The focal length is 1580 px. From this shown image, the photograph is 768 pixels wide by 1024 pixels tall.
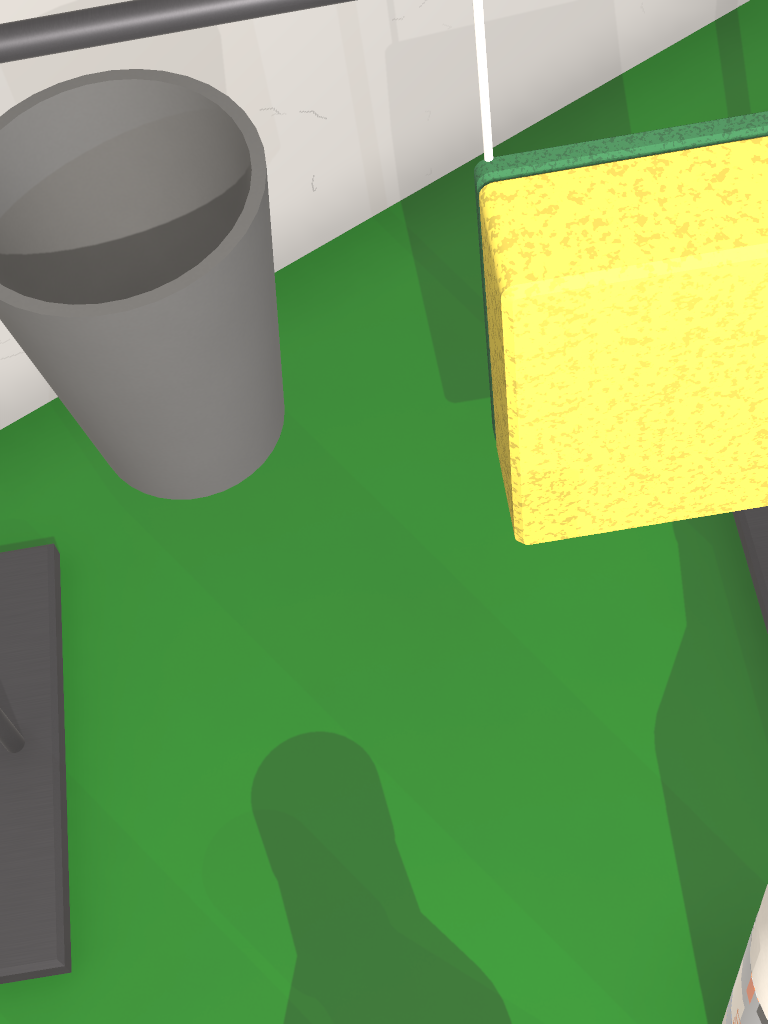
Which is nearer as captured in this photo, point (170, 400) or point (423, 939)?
point (170, 400)

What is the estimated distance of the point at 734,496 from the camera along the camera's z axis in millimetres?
397

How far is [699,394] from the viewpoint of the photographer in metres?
0.356

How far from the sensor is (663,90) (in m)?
0.693

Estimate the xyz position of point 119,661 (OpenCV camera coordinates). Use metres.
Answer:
(-0.097, 0.055, 0.578)

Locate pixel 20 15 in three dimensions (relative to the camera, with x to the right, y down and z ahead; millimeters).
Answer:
(-115, -158, 502)

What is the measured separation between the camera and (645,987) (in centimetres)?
49.9

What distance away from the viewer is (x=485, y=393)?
62.1 cm

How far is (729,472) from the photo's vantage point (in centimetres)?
38.7

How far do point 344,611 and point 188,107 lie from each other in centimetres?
27.5

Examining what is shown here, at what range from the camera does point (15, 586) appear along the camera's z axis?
0.585m

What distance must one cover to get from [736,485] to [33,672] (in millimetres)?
282

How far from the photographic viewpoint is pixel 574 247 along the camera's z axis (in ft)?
1.054

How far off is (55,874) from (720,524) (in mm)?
266

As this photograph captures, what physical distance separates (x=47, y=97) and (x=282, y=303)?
0.324 meters

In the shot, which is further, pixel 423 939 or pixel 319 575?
pixel 319 575

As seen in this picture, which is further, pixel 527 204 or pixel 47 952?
pixel 47 952
